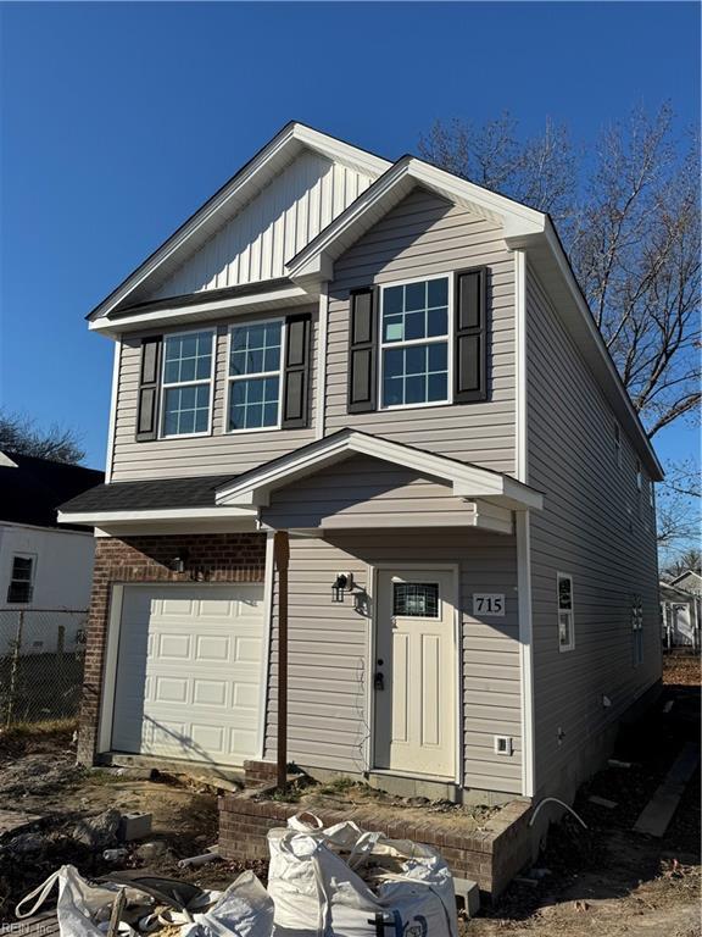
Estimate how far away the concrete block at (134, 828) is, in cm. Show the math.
Edges: (119, 828), (152, 828)
True size ~ 31.0 cm
Size in pixels = 152 - 119 = 33 px
Focal length ~ 730 px
Distance from the camera = focal length * true size / size in pixels = 730 * 31.0 / 33 = 685.8 cm
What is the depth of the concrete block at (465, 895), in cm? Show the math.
Edges: (466, 879), (470, 918)
True size ~ 29.4 cm
Size in pixels = sqrt((470 - 466)**2 + (918 - 879)**2) = 39 px
Distance from the camera = focal length * true size / size in pixels = 730 * 29.4 / 39 = 550.3 cm
